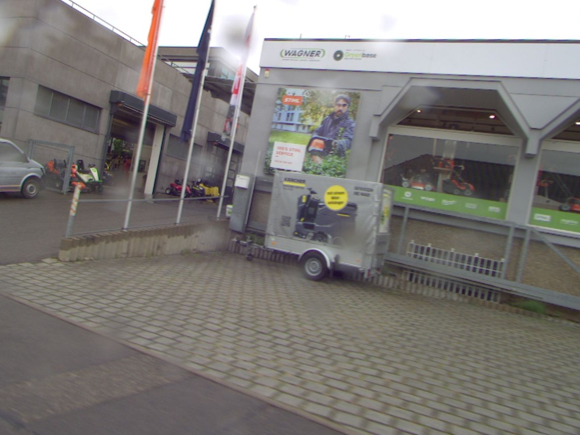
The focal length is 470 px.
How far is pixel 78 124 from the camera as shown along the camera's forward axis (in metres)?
20.7

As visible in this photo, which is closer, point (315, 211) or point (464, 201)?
point (315, 211)

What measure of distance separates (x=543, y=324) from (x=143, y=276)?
8087 millimetres

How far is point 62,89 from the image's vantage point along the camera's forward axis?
19342 mm

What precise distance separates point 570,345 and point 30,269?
9.02m

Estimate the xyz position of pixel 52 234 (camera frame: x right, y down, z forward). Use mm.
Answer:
(-5269, 381, 9968)

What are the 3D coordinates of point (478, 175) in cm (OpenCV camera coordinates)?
(1080, -237, 2905)

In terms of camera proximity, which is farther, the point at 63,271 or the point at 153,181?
the point at 153,181

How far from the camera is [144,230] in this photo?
10358 mm

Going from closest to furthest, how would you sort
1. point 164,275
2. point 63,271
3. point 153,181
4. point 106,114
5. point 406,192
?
point 63,271 → point 164,275 → point 406,192 → point 106,114 → point 153,181

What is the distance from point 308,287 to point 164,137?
1877 centimetres

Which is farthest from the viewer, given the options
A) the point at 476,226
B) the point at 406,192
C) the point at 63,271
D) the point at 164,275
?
the point at 406,192

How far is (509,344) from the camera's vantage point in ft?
25.5

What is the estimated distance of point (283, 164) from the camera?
13997 millimetres

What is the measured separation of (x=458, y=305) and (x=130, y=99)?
17.6m

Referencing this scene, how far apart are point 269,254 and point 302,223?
2.40 m

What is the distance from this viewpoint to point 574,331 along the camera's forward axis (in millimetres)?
10203

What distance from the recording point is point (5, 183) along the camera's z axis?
45.7 feet

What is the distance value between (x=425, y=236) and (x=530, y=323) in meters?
3.24

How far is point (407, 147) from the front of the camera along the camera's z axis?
19724 millimetres

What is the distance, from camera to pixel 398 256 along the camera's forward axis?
12631 mm

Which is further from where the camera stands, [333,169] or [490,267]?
[333,169]

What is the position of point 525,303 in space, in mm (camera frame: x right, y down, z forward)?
(5277, 1867, 11540)
